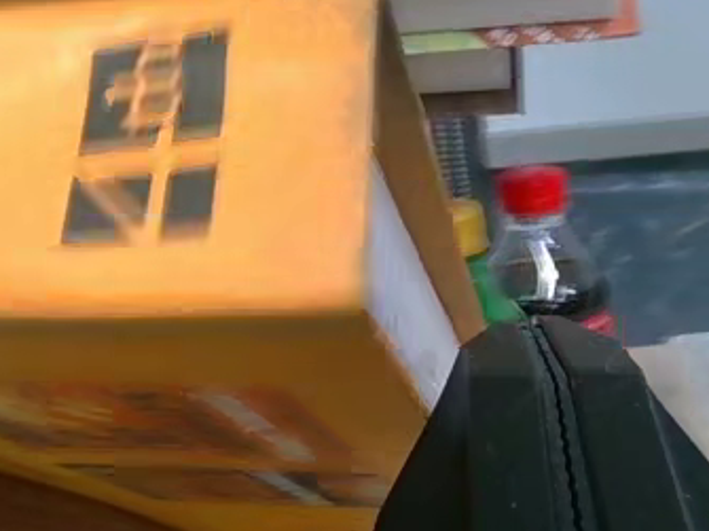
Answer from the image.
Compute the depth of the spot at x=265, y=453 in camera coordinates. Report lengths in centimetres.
12.7 centimetres
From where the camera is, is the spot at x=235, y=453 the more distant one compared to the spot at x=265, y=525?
No
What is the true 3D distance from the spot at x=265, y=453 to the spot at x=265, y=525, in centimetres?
6.9 centimetres
